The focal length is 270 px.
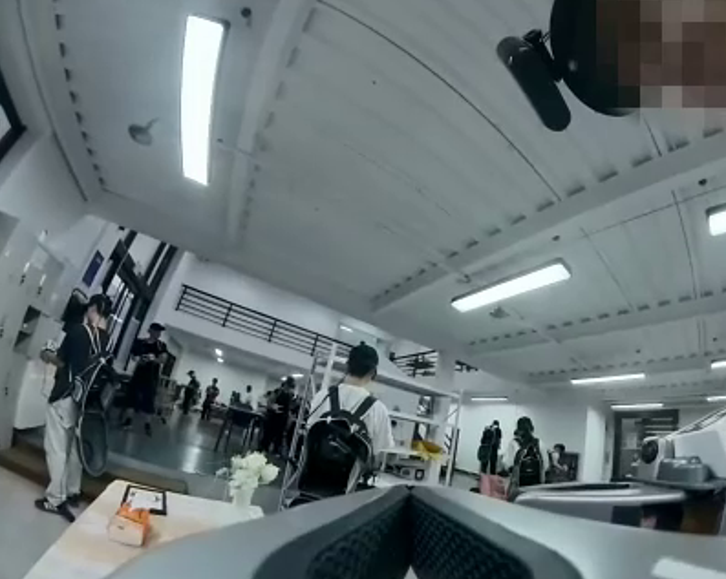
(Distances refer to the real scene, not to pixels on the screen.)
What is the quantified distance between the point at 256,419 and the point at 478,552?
16.678 ft

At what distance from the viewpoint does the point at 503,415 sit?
413.4cm

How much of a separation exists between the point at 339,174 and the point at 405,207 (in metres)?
0.576

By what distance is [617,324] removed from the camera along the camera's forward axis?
253.7 centimetres

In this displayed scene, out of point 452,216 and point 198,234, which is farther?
point 198,234

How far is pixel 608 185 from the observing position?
1397mm

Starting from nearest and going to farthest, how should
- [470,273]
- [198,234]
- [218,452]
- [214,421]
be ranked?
[470,273] → [198,234] → [218,452] → [214,421]

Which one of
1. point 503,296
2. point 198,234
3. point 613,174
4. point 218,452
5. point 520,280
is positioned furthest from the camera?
point 218,452

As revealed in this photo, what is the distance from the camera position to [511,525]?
0.163 ft

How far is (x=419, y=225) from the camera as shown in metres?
2.423

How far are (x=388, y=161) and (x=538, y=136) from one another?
984 mm

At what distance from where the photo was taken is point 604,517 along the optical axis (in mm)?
81

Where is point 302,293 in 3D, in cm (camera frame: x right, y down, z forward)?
(-77.3, 3.7, 359.6)

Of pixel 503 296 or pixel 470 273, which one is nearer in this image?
pixel 503 296

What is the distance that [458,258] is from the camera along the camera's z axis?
8.452ft

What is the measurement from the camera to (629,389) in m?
3.409

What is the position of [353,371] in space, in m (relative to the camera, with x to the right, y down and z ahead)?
(-0.063, 0.487, 1.605)

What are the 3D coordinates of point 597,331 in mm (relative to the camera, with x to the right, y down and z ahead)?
(2954, 405, 2739)

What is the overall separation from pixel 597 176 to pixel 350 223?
2.016 meters

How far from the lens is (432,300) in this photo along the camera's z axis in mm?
3421

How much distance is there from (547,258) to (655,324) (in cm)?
176.1

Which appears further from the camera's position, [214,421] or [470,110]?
[214,421]

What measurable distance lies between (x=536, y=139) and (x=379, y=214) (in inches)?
53.08
